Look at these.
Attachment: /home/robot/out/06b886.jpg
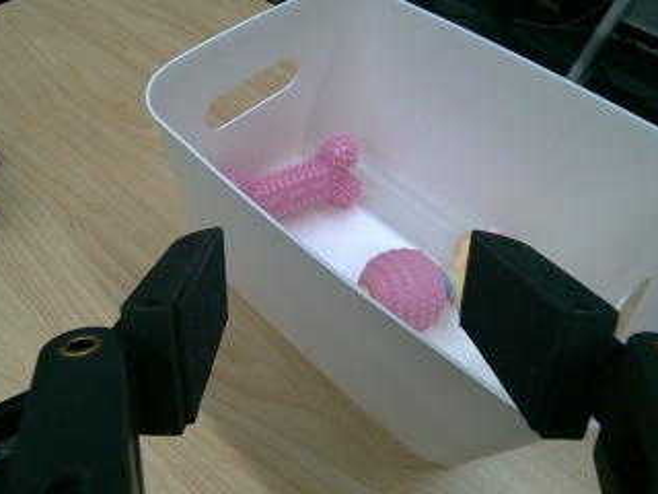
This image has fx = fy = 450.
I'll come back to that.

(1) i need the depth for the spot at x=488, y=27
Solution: approx. 67.7 inches
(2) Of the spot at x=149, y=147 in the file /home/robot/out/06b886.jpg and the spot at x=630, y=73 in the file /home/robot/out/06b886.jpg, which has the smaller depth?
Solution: the spot at x=149, y=147 in the file /home/robot/out/06b886.jpg
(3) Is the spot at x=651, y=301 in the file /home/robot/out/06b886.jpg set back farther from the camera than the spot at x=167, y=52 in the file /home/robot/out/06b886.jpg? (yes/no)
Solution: no
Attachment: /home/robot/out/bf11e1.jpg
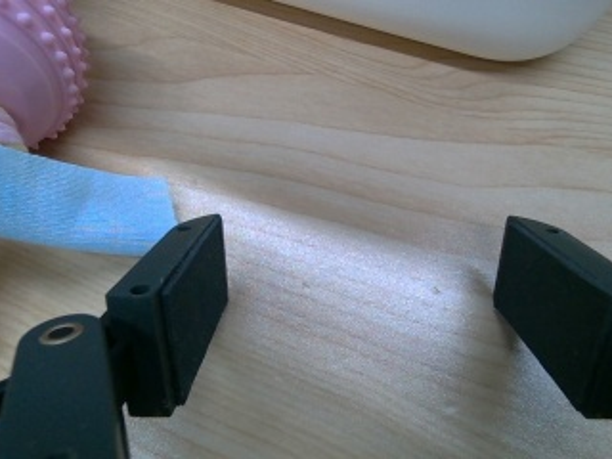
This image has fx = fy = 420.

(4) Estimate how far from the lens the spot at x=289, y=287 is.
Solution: approx. 4.1 inches
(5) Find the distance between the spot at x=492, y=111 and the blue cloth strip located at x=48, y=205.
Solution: approx. 5.0 inches
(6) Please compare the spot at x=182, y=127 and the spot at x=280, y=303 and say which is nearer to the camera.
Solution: the spot at x=280, y=303
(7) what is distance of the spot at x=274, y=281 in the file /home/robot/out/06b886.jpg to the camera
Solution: approx. 9.3 inches
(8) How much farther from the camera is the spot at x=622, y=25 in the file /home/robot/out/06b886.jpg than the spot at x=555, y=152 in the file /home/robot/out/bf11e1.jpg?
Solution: 61.1 inches
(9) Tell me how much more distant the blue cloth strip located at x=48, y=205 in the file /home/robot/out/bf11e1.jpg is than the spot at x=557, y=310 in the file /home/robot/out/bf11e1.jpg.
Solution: approx. 1.2 inches
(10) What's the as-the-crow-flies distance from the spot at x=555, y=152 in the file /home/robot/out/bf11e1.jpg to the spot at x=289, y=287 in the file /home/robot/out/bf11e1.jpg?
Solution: approx. 3.5 inches
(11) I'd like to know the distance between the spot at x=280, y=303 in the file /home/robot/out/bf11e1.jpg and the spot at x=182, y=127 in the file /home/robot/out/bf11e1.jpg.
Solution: approx. 2.6 inches
